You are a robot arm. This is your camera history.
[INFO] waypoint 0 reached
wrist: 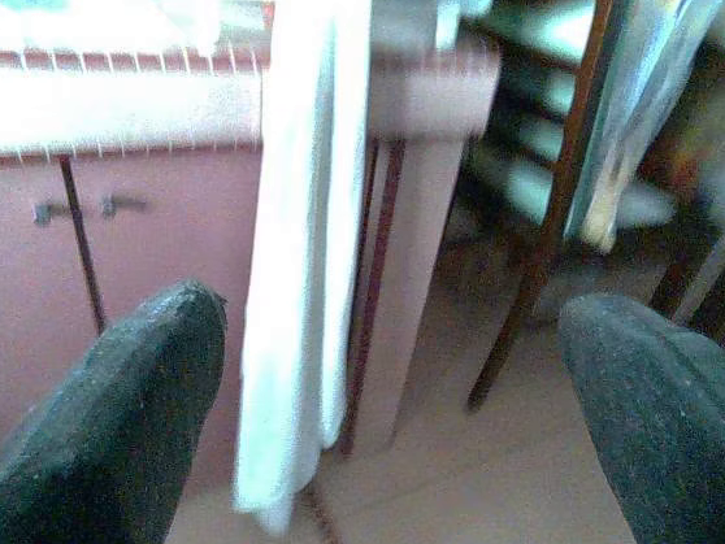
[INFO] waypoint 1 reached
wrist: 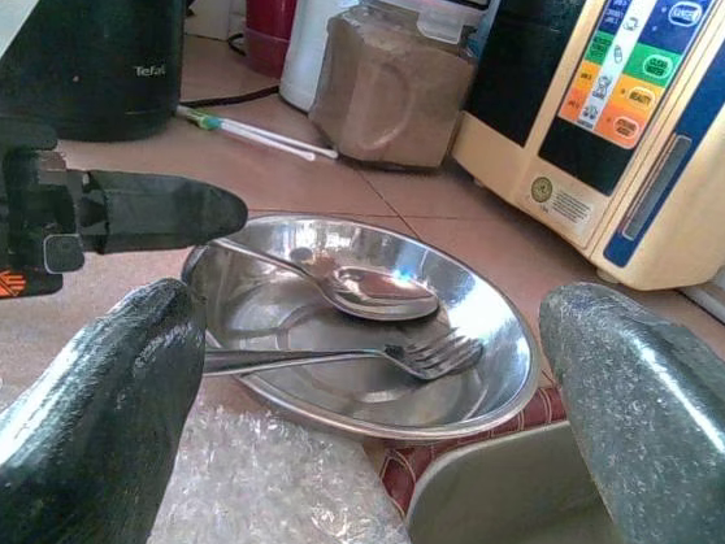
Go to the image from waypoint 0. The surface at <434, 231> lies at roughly 73.6 cm from the camera.
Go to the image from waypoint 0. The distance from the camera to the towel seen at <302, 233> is 53.2 cm.
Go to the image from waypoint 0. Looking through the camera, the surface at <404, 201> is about 67.6 cm away.
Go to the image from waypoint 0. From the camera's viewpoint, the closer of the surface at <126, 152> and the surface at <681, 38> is the surface at <126, 152>.
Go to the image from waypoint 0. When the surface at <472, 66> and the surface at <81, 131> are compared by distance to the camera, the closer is the surface at <81, 131>.
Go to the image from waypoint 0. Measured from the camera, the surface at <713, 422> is 6.4 cm away.
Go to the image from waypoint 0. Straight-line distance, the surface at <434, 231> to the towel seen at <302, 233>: 26.2 cm.
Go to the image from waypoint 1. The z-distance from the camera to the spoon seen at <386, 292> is 29.1 cm.
